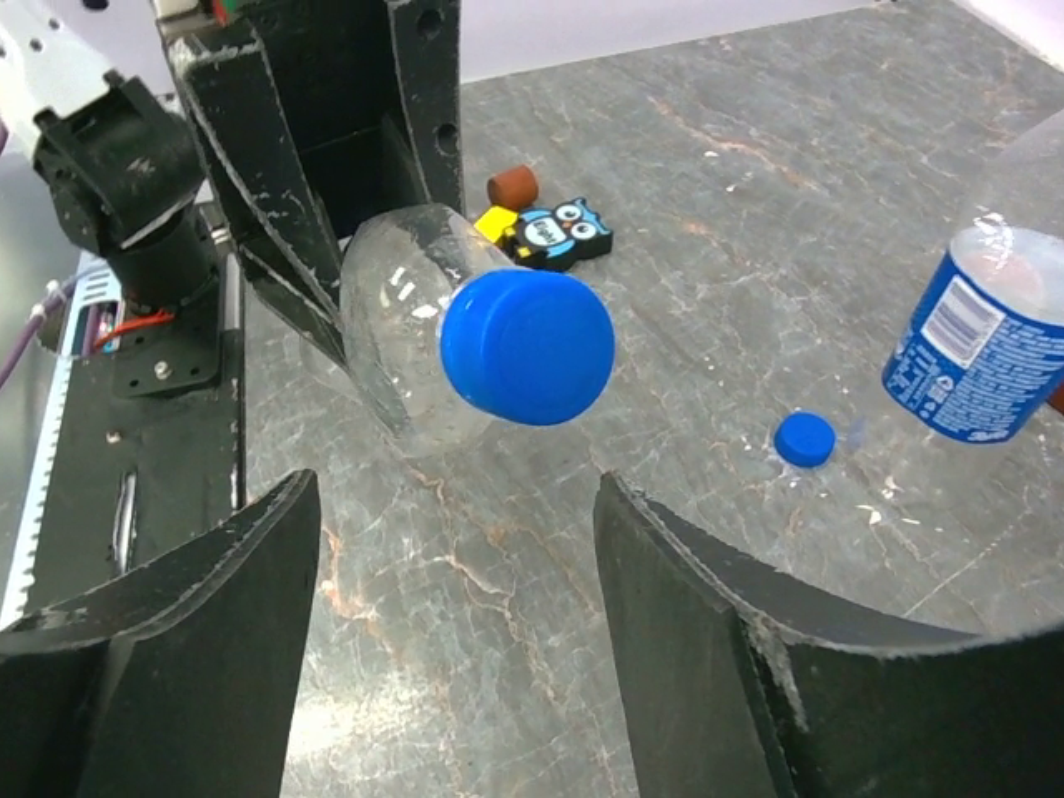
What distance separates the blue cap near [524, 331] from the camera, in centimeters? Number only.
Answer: 13.2
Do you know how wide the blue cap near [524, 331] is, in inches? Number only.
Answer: 1.3
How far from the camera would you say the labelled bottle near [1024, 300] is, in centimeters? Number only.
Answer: 26.3
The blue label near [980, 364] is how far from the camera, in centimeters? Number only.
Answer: 29.0
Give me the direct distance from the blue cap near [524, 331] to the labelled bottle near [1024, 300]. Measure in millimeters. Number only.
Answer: 236
